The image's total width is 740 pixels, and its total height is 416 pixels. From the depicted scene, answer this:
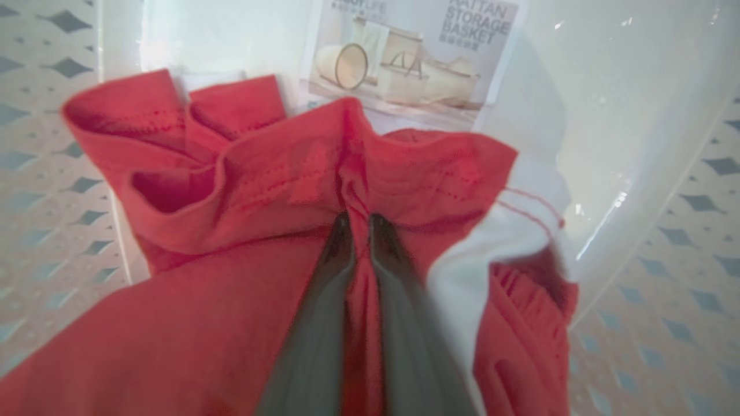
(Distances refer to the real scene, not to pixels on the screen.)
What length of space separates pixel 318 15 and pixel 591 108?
9.4cm

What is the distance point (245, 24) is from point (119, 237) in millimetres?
106

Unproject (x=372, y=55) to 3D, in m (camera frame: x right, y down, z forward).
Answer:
(0.001, -0.048, 0.094)

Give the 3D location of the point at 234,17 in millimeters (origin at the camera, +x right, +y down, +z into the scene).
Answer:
(-45, -60, 91)

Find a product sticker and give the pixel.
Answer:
[416,52]

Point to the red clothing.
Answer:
(242, 190)

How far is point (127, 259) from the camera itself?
0.409 ft

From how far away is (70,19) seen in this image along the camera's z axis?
3.18 inches

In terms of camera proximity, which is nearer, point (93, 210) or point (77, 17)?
point (77, 17)

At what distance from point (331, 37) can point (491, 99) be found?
58 mm

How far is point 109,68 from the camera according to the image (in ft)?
0.31

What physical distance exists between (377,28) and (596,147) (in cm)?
8.3

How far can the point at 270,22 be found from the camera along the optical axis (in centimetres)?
9.1

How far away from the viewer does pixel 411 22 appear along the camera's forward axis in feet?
0.29

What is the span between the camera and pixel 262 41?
0.313ft

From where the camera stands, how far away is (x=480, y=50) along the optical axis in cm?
9.0

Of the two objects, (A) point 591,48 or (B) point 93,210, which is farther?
(B) point 93,210

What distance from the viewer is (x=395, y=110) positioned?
10.1cm
